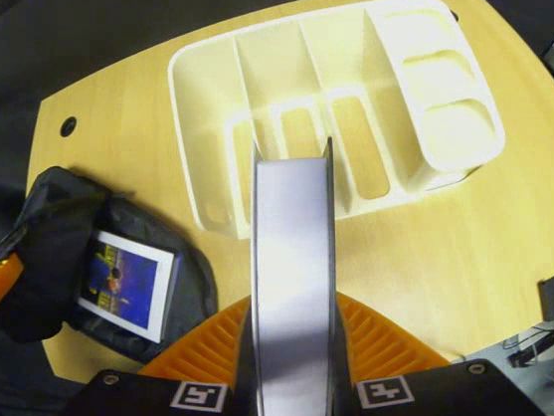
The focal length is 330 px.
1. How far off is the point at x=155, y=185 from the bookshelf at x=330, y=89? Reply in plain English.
The Euclidean distance from the bookshelf at x=330, y=89 to the point at x=155, y=185 measures 347 mm.
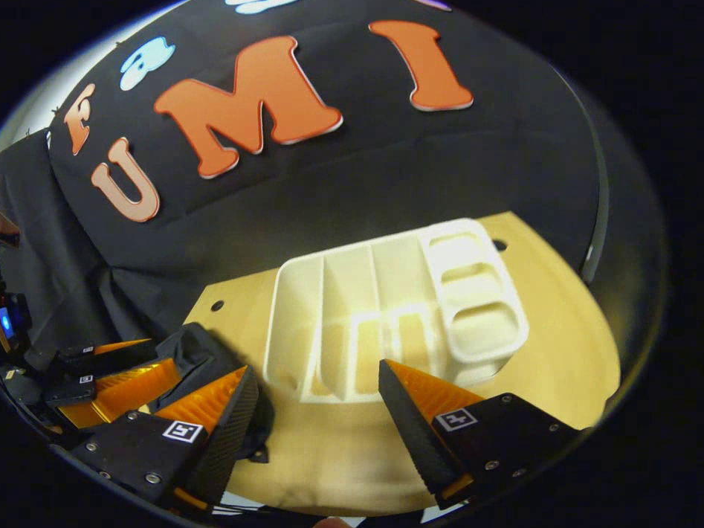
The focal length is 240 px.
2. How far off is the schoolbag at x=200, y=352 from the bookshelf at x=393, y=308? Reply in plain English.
The Euclidean distance from the bookshelf at x=393, y=308 to the schoolbag at x=200, y=352 measures 450 mm.
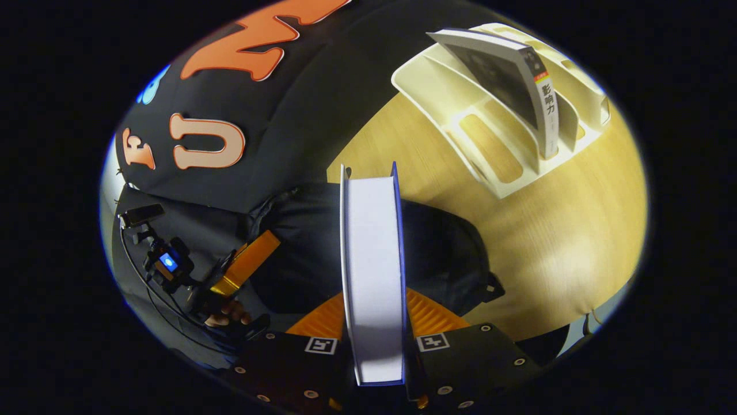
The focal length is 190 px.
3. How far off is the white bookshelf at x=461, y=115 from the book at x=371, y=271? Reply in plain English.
The Euclidean distance from the book at x=371, y=271 to the white bookshelf at x=461, y=115 measures 397 mm.
